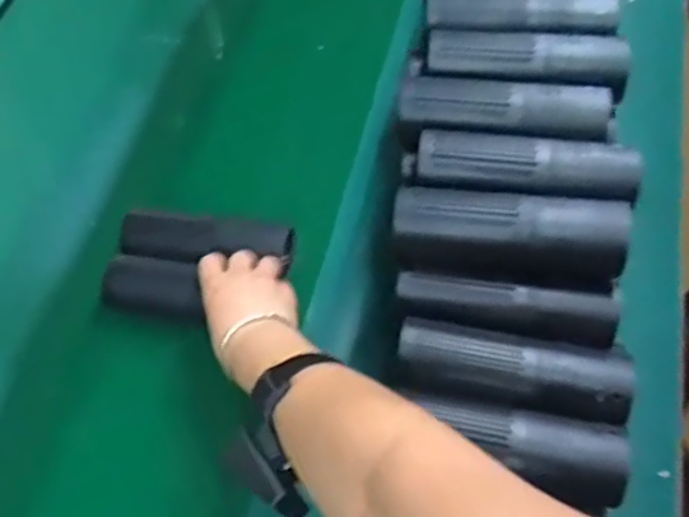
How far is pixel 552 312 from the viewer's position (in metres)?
0.53

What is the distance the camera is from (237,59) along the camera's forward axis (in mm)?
873

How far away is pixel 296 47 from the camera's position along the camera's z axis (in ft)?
2.88

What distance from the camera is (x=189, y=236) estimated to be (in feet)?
2.25

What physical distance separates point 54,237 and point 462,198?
25.30 inches

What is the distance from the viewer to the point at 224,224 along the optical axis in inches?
27.30

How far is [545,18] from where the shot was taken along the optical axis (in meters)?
0.61

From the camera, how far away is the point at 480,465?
32.5 cm

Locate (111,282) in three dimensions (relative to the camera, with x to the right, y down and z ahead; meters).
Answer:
(-0.218, 0.022, 0.676)

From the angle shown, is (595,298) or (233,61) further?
(233,61)

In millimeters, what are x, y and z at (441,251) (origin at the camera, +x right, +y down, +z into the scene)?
(71, -5, 533)

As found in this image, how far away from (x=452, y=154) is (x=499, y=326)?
0.440 ft

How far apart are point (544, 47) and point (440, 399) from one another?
0.30m

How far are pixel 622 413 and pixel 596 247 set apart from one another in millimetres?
113

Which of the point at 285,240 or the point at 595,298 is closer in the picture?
the point at 595,298

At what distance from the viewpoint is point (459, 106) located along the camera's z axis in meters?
0.58

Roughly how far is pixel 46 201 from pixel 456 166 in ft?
2.15

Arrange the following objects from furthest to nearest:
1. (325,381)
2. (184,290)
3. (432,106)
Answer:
1. (184,290)
2. (432,106)
3. (325,381)

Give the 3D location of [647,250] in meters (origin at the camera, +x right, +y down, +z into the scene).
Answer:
(0.348, -0.010, 0.829)

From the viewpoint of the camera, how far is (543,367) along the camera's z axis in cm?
50.6

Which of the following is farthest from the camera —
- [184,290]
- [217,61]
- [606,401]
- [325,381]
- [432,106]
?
[217,61]

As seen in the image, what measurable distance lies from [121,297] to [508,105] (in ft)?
1.27

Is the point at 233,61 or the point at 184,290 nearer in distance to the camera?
the point at 184,290
